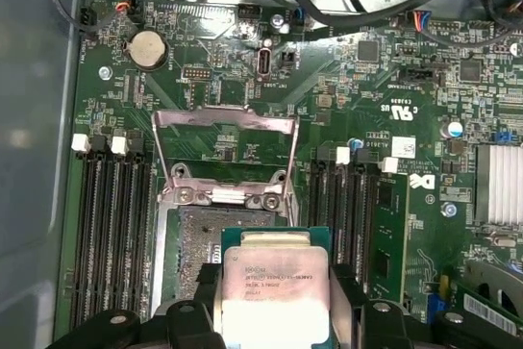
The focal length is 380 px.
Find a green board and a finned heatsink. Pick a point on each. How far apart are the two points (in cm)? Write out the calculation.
Green board: at (376, 85), depth ≈ 21.3 cm
Finned heatsink: at (519, 183), depth ≈ 20.1 cm
Offset in the image plane ≈ 9.0 cm
Depth offset = 21.3 - 20.1 = 1.2 cm
Total distance = √(offset in the image plane² + depth offset²) = √(9.0² + 1.2²) = 9.1 cm
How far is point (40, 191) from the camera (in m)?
0.191
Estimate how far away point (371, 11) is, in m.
0.228
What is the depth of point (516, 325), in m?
0.144
